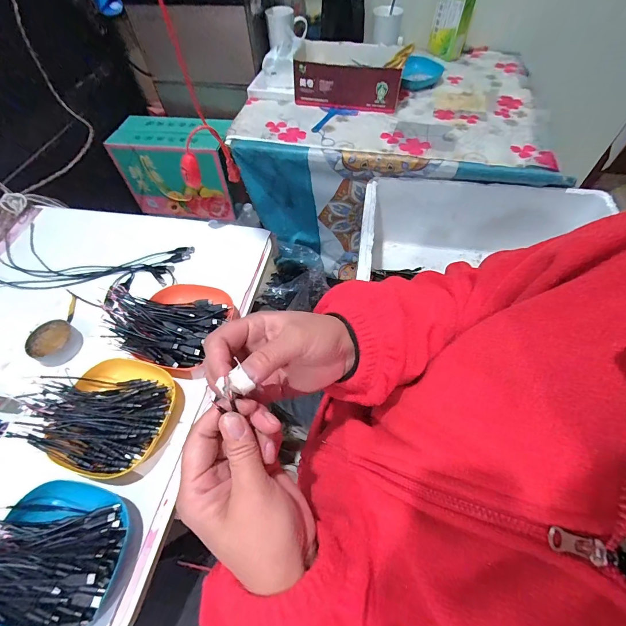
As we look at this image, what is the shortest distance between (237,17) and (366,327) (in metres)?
0.878

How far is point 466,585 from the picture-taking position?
178 mm

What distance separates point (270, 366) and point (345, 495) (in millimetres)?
155

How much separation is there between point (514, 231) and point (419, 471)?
0.763m

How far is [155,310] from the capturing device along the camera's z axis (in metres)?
0.476

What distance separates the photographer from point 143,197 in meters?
1.003

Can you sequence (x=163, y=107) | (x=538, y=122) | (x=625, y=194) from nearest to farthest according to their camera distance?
(x=538, y=122), (x=163, y=107), (x=625, y=194)

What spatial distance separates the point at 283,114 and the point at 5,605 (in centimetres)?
93.4

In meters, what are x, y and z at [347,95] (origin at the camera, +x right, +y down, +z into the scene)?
(0.081, -0.517, 0.769)

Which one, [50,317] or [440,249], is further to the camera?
[440,249]

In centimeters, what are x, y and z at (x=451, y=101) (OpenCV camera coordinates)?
(34.9, -53.3, 81.6)

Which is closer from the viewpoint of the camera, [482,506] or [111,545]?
[482,506]

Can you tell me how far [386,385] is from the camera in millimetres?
290

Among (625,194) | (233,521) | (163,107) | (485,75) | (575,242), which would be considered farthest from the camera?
(625,194)

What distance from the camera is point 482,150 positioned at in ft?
2.228

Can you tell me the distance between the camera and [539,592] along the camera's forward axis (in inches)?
6.11

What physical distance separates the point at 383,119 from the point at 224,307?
0.611 metres

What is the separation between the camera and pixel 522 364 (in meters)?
0.224

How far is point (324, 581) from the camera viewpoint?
0.196 meters

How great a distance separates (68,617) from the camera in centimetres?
29.2

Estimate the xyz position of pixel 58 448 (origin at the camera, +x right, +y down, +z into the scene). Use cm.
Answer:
(-29.9, 15.9, 37.9)

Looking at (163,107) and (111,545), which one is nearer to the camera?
(111,545)

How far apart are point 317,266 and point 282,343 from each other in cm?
64.1
